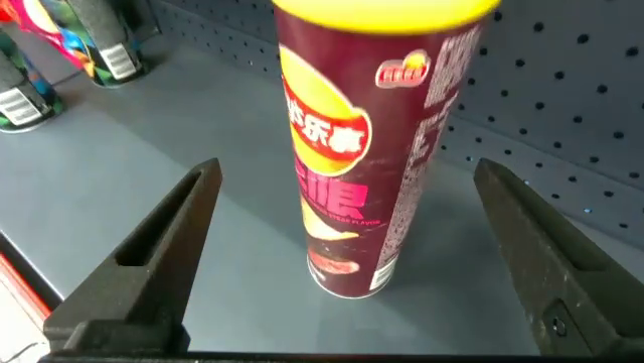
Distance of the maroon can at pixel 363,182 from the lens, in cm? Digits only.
12.4
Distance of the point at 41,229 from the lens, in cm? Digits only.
26.6
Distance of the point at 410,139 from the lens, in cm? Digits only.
10.8
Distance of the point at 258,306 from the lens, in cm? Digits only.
23.0
